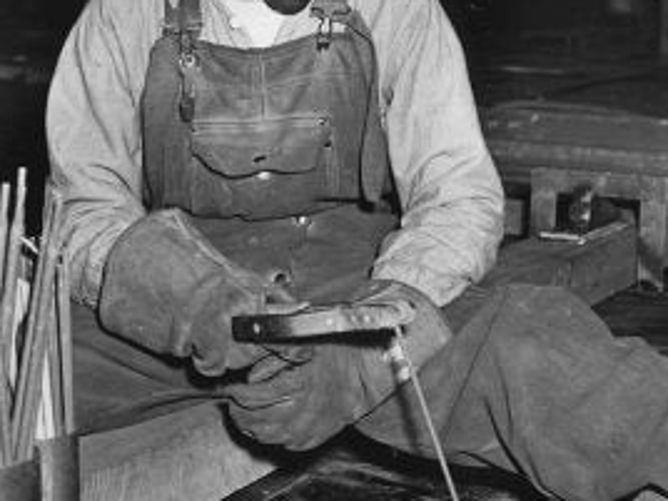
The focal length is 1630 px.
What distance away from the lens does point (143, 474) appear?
2972 mm

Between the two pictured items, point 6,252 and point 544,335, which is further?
point 544,335

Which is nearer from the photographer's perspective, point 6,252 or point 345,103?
point 6,252

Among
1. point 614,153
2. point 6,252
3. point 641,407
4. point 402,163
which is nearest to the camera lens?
point 6,252

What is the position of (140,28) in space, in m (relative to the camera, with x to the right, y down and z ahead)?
(-0.36, -0.41, 2.98)

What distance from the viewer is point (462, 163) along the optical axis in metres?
3.01

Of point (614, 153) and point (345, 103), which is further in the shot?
point (614, 153)

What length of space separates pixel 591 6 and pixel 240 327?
1485cm

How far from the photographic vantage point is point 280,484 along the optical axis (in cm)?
340

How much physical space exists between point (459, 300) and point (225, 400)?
0.47 metres

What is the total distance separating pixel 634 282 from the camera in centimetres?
520

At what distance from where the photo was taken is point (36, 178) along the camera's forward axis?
6154mm

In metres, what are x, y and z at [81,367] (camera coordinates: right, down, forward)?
(-0.44, 0.20, 2.81)

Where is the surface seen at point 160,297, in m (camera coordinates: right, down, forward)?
(-0.28, 0.08, 2.62)

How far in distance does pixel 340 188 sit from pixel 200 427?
538 millimetres

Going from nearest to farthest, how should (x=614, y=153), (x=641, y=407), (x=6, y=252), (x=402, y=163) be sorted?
(x=6, y=252) < (x=641, y=407) < (x=402, y=163) < (x=614, y=153)

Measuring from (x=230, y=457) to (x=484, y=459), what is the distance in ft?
2.11

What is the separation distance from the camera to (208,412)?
3.21 metres

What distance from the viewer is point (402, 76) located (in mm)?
3056

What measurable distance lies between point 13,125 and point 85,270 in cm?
631

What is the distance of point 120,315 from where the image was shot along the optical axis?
271 cm

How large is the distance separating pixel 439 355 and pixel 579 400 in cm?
24

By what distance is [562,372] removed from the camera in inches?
104
